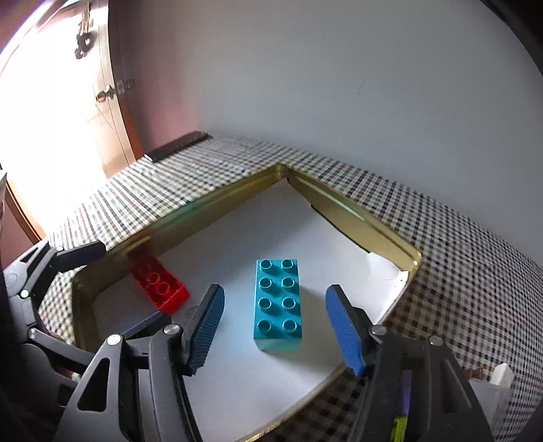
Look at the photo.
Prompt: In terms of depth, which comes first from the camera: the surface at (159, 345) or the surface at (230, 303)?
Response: the surface at (159, 345)

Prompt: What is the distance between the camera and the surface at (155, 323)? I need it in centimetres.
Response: 9.2 cm

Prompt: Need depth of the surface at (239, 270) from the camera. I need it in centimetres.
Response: 20.2 cm

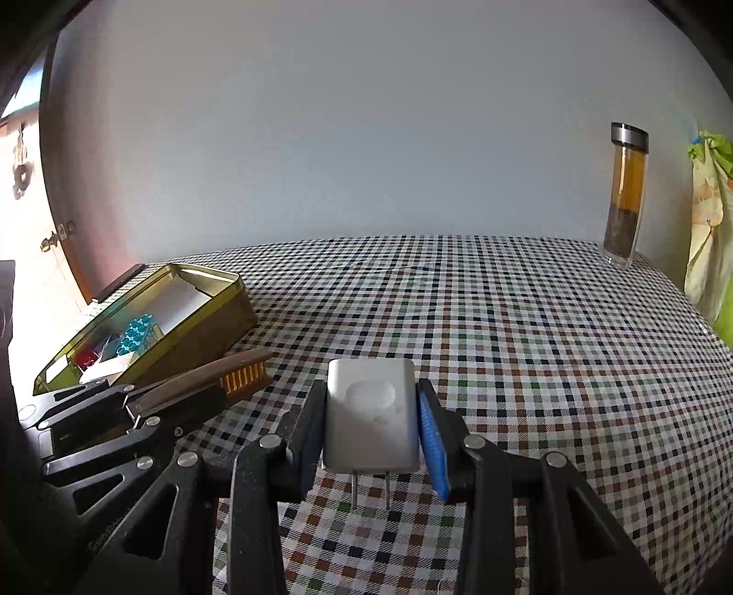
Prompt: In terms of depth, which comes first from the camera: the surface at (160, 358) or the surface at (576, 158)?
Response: the surface at (160, 358)

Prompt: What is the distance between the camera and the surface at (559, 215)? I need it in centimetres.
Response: 36.0 cm

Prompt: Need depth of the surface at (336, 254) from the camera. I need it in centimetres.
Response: 39.8 cm

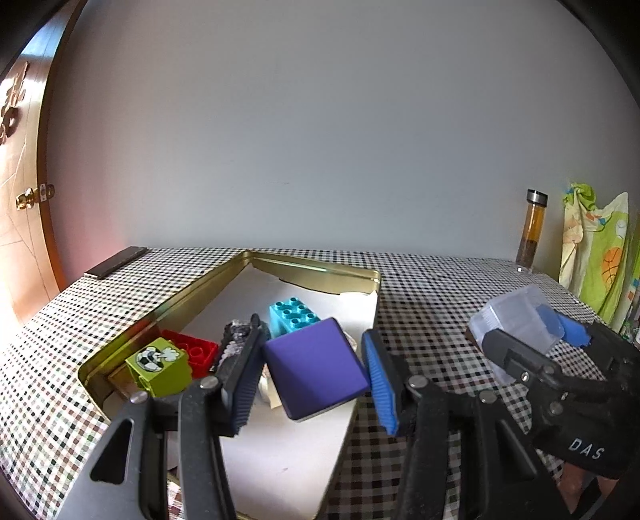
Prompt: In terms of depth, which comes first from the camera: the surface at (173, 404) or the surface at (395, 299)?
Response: the surface at (173, 404)

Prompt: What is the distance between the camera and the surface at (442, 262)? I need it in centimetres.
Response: 49.3 cm

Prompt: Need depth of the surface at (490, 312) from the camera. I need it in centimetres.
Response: 11.4 cm

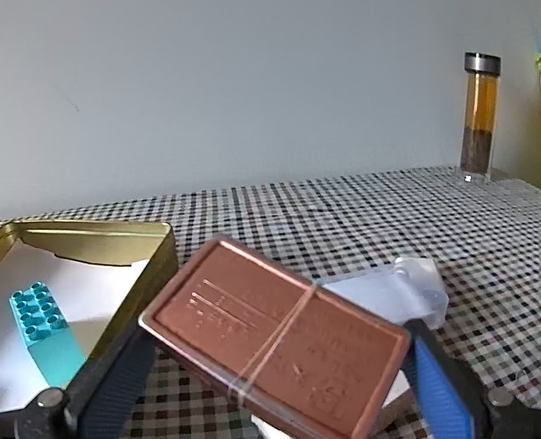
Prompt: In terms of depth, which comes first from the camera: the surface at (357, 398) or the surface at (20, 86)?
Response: the surface at (357, 398)

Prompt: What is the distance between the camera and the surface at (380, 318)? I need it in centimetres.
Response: 10.0 cm

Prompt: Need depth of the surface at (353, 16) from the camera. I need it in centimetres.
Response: 46.6 cm

